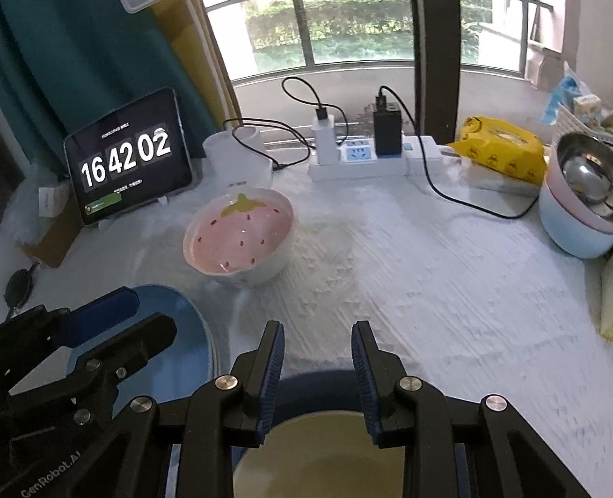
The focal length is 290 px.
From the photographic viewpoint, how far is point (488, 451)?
0.048 meters

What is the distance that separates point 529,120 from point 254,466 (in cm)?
226.5

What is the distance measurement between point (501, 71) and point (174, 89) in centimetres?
208.8

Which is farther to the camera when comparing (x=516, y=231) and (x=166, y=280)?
(x=166, y=280)

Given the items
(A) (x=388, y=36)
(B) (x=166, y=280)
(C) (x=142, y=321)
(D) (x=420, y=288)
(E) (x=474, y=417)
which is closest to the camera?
(E) (x=474, y=417)

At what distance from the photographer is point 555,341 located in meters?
0.184

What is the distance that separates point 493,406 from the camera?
60 millimetres

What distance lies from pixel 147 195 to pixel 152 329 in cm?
38.5

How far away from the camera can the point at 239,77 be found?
5.760ft

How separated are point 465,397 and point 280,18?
2.002 m

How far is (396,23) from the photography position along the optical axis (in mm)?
1327

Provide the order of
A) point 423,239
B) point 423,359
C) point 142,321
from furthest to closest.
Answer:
point 423,239
point 423,359
point 142,321

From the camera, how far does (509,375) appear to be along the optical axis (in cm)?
18.2

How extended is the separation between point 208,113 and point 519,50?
2.203 m

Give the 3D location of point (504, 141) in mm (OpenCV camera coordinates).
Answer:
(258, -142, 293)

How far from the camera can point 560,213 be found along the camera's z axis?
20.7 centimetres

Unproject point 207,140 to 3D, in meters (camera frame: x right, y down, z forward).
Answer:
(-0.154, -0.169, 0.408)

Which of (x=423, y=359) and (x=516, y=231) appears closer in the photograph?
(x=423, y=359)

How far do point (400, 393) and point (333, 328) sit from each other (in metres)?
0.183

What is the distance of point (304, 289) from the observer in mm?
287

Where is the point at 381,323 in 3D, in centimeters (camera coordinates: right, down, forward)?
(6.7, 6.7, 24.6)

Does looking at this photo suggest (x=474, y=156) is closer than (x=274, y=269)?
No

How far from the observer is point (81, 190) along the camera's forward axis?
1.319 feet
